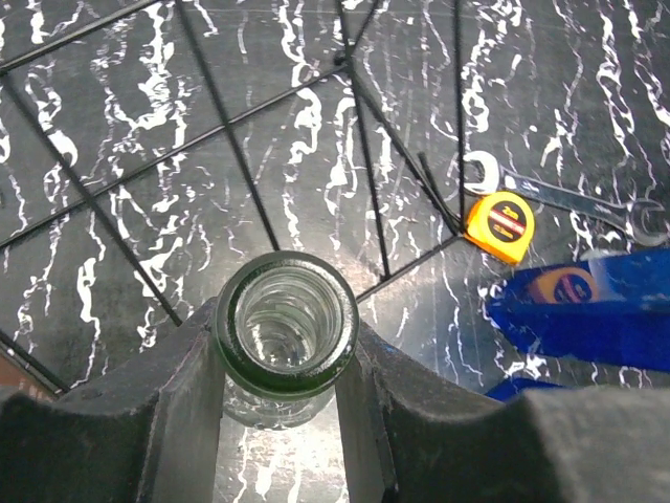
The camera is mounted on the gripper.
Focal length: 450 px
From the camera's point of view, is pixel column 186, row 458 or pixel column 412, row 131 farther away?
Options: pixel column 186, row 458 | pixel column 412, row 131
pixel column 412, row 131
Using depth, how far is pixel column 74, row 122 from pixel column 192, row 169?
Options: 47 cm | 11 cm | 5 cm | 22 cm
11 cm
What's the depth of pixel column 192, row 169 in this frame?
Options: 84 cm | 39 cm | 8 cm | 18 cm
39 cm
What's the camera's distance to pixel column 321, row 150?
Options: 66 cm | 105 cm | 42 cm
42 cm
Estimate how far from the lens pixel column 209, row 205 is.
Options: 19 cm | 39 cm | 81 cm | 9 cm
39 cm
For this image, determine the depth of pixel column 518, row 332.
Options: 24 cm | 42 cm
42 cm
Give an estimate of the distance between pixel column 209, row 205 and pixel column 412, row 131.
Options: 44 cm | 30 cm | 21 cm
21 cm
